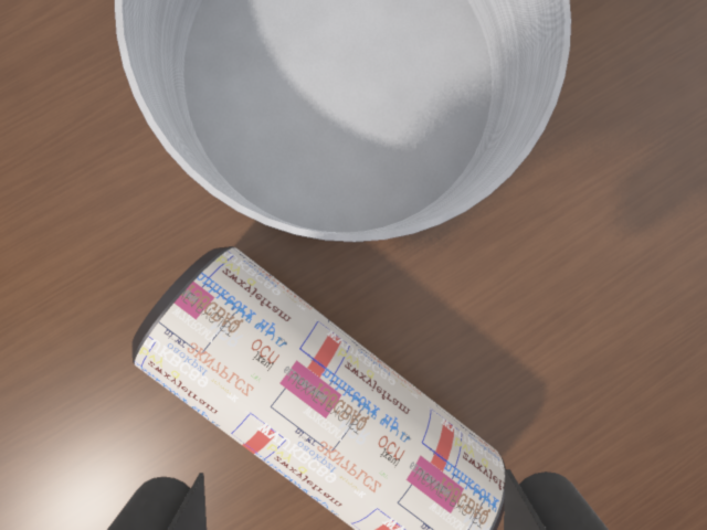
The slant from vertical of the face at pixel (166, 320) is 84°.
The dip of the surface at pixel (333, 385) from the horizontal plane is 28°.
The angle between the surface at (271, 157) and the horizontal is 0°.
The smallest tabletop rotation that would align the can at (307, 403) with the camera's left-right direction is 38°.
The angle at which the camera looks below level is 85°.
